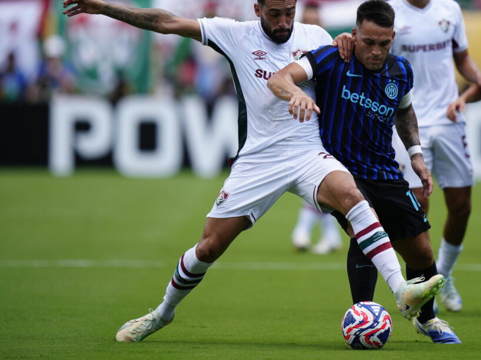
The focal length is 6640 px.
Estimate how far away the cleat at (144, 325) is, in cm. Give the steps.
Edges: (120, 342), (173, 314)
Actual size ~ 27.5 cm
Apparent size = sqrt((173 - 120)**2 + (342 - 314)**2) = 60 px
Distance from the camera = focal length * actual size / apparent size = 6640 * 27.5 / 60 = 3043.3 cm
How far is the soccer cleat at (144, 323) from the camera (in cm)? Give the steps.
Edges: (120, 342), (173, 313)
Actual size ~ 27.5 cm
Apparent size = sqrt((173 - 120)**2 + (342 - 313)**2) = 60 px
Distance from the camera = focal length * actual size / apparent size = 6640 * 27.5 / 60 = 3043.3 cm
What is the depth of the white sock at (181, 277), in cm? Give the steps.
Edges: (196, 244), (164, 319)
Actual size ~ 37.3 cm
Apparent size = sqrt((196 - 164)**2 + (319 - 244)**2) = 82 px
Distance from the camera = focal length * actual size / apparent size = 6640 * 37.3 / 82 = 3020.4 cm
